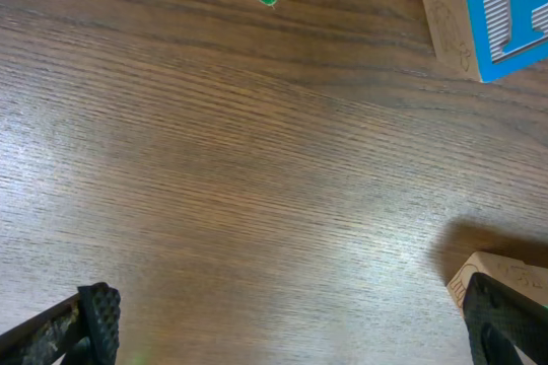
### How far do I need to slide sideways to line up with the blue-faced cube? Report lengths in cm.
right 5.7 cm

### Say whether I should move up or down, in my camera's view, to point at the blue-faced cube.
up

### How far ahead of the fingertips, in the direction they point, is the blue-faced cube? Report lengths in cm.
2.4 cm

